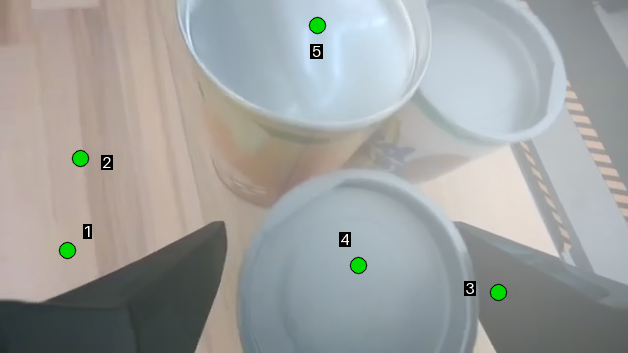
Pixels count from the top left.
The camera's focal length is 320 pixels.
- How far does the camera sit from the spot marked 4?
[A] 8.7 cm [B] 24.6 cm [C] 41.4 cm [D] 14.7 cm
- A
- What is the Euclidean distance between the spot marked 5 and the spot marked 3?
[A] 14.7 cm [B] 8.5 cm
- B
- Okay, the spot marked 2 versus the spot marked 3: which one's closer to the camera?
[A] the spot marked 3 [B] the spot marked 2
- A
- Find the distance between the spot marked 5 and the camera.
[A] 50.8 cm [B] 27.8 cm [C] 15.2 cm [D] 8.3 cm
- D
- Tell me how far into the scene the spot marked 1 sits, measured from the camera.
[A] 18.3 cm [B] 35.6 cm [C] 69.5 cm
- A
